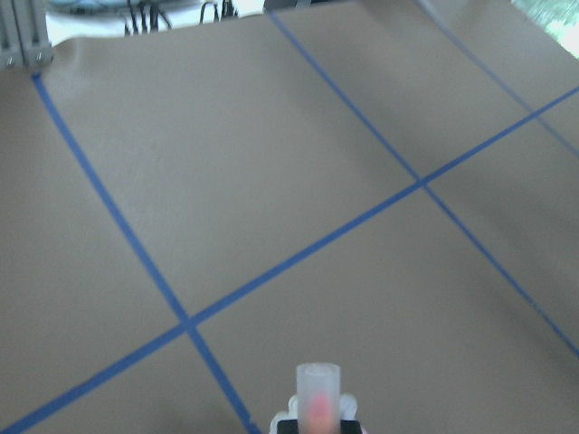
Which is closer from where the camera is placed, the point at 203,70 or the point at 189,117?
the point at 189,117

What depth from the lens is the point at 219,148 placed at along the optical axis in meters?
0.47

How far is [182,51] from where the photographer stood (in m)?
0.52

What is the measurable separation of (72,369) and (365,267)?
0.29 metres

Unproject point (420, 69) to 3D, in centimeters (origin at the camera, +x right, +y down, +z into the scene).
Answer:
(20.0, -23.0, 64.4)

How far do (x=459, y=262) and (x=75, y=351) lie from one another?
15.92 inches

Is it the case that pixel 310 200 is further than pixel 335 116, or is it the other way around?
pixel 335 116

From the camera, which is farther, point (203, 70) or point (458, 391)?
point (203, 70)

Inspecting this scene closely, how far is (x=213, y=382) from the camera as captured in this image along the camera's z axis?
355 millimetres

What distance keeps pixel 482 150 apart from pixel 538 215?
116 mm

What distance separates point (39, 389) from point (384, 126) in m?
0.47

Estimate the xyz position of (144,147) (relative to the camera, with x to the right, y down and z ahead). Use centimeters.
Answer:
(-15.3, -7.5, 44.1)

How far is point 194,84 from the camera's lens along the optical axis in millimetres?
501

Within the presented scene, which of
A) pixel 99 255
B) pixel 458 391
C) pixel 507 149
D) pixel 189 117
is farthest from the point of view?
pixel 507 149

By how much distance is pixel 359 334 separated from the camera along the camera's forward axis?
1.352 ft

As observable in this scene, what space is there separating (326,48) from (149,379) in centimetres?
48.6

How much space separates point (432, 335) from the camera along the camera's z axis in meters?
0.43

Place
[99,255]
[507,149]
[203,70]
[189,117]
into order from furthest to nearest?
[507,149] → [203,70] → [189,117] → [99,255]

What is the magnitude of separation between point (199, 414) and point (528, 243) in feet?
1.47

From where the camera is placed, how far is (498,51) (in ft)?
2.40

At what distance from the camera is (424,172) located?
1.786ft

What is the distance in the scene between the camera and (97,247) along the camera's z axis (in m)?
0.38

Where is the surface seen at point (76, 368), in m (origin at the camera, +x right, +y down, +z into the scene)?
(-0.168, 0.118, 0.331)
